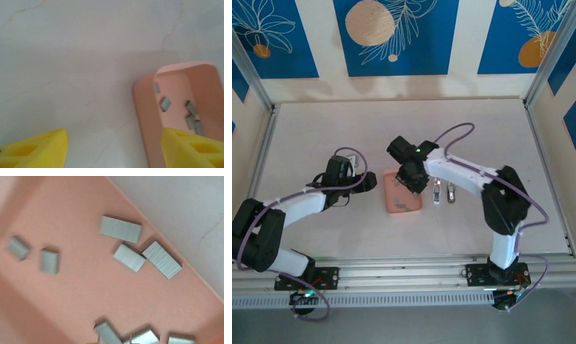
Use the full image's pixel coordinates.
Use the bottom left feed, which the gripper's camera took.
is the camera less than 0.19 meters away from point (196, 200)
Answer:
yep
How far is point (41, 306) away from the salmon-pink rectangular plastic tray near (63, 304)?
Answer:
Point (41, 306) and the salmon-pink rectangular plastic tray near (63, 304) sit about 0.020 meters from each other.
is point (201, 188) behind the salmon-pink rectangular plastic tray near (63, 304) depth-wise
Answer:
nope
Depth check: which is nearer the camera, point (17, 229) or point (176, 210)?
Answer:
Of the two, point (17, 229) and point (176, 210), the one nearest the camera is point (176, 210).
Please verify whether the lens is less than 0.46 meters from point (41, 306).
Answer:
yep
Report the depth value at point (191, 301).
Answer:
The image puts point (191, 301) at a depth of 0.157 meters.
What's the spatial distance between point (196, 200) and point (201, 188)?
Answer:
Point (201, 188) lies at a distance from point (196, 200) of about 0.007 meters.
